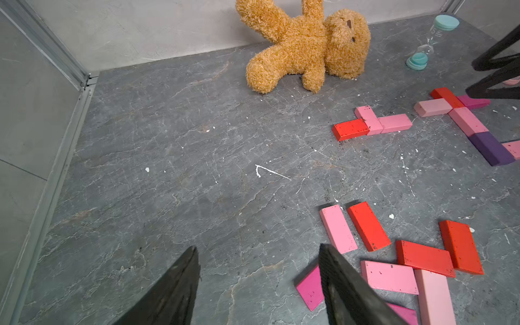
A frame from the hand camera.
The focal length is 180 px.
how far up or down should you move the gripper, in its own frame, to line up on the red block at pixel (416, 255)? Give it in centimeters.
12.7 cm down
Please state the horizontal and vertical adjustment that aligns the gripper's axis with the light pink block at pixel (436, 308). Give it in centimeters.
20.5 cm to the right / 15.6 cm down
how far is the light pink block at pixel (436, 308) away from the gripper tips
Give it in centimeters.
26.3 cm
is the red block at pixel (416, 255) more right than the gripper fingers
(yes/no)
yes
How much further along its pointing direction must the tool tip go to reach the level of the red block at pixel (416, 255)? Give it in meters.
0.093 m
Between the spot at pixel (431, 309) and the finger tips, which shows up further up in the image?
the finger tips
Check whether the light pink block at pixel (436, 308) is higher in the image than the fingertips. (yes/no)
no
